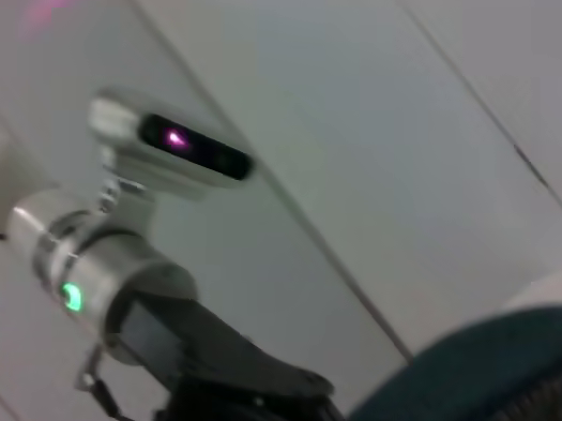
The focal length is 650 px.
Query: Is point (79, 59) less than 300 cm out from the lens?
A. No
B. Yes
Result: B
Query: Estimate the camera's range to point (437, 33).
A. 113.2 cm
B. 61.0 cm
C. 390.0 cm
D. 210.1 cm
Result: B
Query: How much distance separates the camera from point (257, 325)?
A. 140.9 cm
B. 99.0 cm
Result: A
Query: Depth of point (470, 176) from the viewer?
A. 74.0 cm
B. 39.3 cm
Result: A
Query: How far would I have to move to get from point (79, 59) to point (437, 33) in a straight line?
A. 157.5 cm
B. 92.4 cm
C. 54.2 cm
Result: B
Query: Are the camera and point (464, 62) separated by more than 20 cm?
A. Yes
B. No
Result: A
